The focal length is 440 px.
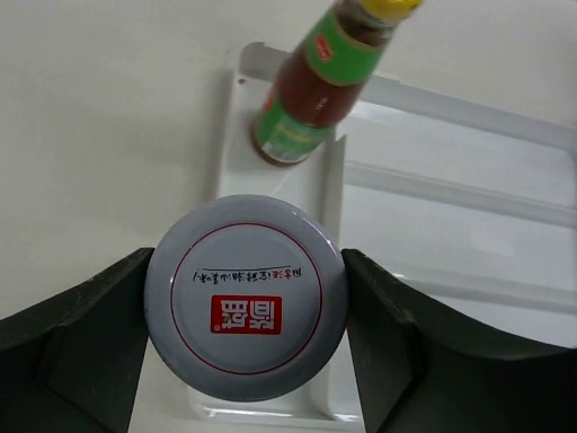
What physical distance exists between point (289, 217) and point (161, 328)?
49mm

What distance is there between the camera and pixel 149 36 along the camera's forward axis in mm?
353

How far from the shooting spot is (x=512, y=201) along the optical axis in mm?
415

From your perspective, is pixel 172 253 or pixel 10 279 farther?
pixel 10 279

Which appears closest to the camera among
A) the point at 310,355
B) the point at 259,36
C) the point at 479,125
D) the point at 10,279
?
the point at 310,355

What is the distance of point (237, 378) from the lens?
124 millimetres

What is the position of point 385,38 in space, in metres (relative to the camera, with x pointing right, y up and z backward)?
(0.046, 0.084, -0.210)

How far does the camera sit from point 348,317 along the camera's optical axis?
136 millimetres

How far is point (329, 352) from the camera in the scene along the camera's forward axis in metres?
0.129

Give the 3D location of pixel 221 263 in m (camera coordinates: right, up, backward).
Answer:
(-0.020, -0.014, -0.129)

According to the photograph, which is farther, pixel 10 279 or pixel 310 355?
pixel 10 279

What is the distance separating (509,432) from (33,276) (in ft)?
1.017

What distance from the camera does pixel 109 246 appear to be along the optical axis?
0.309 m

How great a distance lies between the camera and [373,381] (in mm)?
108

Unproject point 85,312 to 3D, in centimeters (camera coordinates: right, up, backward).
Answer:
(-4.2, -2.0, -8.8)

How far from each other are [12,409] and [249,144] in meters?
0.305

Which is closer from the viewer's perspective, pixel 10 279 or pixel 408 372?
pixel 408 372

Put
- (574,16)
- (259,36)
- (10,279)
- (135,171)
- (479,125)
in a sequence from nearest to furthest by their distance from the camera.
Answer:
(10,279) → (135,171) → (259,36) → (479,125) → (574,16)

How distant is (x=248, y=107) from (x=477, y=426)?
33.0cm

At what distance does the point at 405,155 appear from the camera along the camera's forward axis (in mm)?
394

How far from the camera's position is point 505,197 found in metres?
0.414

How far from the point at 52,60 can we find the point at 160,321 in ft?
0.957

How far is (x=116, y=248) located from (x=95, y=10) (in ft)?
0.647
